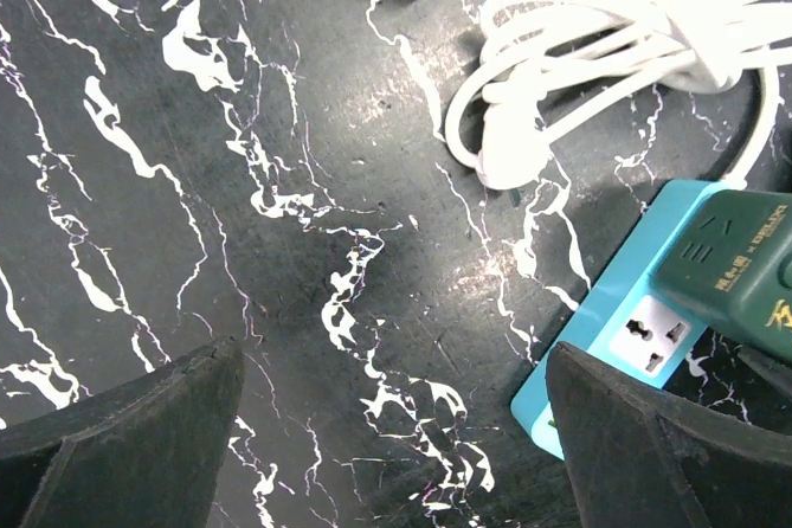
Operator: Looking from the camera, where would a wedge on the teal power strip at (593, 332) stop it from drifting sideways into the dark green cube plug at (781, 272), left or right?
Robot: Right.
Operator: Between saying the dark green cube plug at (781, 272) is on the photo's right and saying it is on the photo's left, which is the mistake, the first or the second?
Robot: The second.
